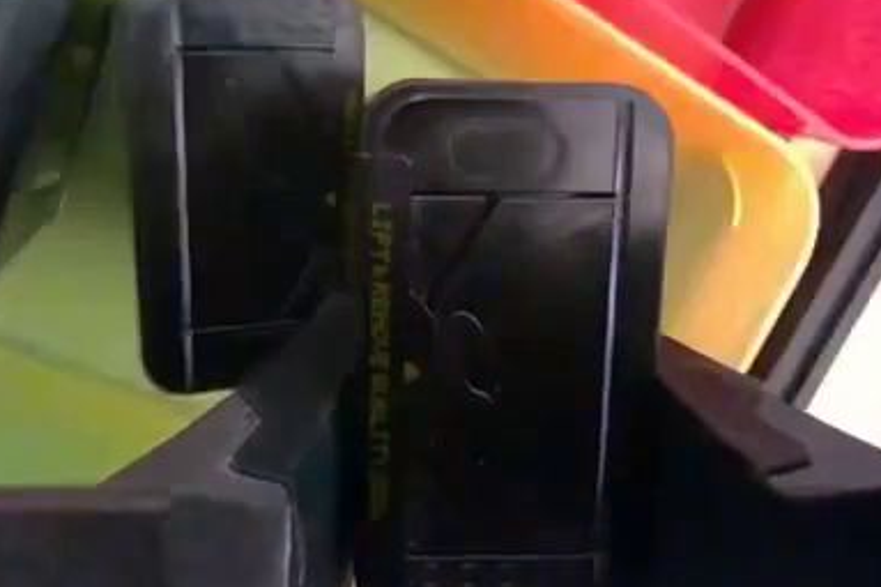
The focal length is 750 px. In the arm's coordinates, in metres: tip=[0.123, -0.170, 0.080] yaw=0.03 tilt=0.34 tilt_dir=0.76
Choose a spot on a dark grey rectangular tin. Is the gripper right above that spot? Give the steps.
Dark grey rectangular tin: pixel (507, 302)
Spot straight below the gripper: (362, 232)
Gap right in the image ≈ -0.009 m (as if seen from straight overhead; perspective puts the point's pixel right of the landing spot)
Gap up in the image ≈ 0.013 m (as if seen from straight overhead; perspective puts the point's pixel below the landing spot)
Image right, in the arm's axes = (cos(yaw), sin(yaw)) = (cos(0.03), sin(0.03)) = (1.000, 0.030)
Image up, in the arm's axes = (-sin(yaw), cos(yaw)) = (-0.030, 1.000)
Move = gap right · image right + gap up · image up = -0.009 · (1.000, 0.030) + 0.013 · (-0.030, 1.000) = (-0.009, 0.013) m
New position = tip + move = (0.123, -0.170) + (-0.009, 0.013) = (0.114, -0.157) m
Length of the move = √((-0.009)² + 0.013²) = 0.016 m
Lined up (within 0.02 m)? 0.016 < 0.02, so yes
